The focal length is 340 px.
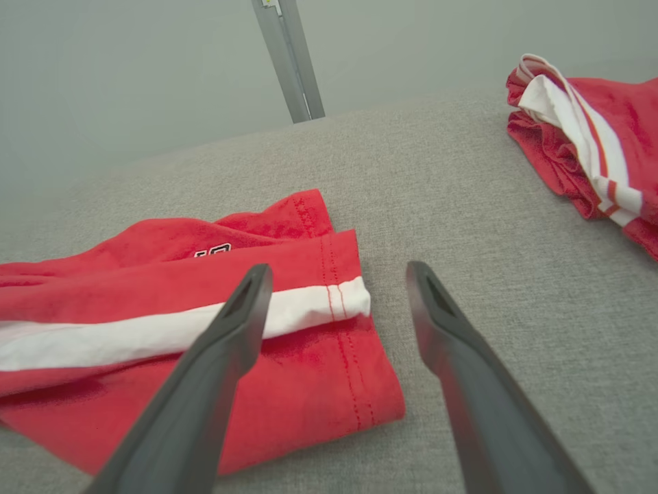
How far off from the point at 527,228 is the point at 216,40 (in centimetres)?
59.4

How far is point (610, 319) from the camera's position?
5.79 inches

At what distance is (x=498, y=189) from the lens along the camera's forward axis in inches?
8.49

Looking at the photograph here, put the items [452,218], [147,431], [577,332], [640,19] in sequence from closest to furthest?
[147,431] → [577,332] → [452,218] → [640,19]

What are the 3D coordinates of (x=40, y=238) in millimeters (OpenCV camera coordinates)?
(-298, -9, 338)

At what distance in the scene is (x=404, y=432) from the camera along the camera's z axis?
139mm

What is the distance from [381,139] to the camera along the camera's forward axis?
299 mm

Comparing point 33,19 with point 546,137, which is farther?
point 33,19

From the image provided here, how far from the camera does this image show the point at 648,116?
0.643 feet

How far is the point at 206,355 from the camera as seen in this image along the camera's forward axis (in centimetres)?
7.3

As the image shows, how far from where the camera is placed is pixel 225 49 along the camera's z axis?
0.577 metres

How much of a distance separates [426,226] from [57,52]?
2.516ft

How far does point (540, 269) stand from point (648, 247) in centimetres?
4.7

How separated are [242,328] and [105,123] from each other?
2.674 ft

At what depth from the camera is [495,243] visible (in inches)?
7.37

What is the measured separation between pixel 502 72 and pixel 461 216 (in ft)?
1.726

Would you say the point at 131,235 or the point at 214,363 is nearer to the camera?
the point at 214,363

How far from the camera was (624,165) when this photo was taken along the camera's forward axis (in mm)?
173

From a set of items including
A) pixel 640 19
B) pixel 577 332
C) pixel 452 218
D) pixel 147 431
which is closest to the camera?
pixel 147 431

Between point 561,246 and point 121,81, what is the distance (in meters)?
0.759

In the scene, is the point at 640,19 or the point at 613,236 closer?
the point at 613,236

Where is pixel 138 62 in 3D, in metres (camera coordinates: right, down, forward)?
(-0.349, -0.338, 0.602)

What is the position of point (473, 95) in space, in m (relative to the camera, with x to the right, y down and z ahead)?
(0.134, -0.141, 0.312)
